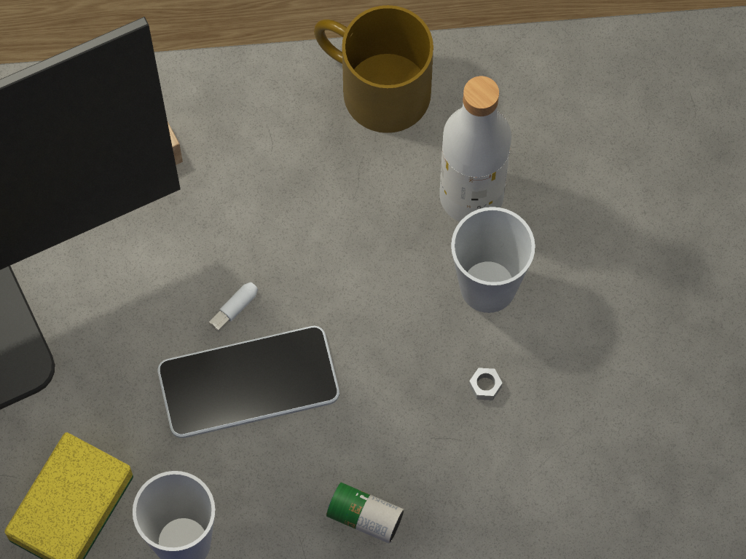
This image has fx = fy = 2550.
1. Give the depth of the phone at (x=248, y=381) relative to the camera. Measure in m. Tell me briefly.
Estimated at 2.30 m.
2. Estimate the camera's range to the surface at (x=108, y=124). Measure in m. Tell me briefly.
The surface at (x=108, y=124) sits about 2.07 m away.
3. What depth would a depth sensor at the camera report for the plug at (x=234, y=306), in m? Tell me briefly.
2.32 m.
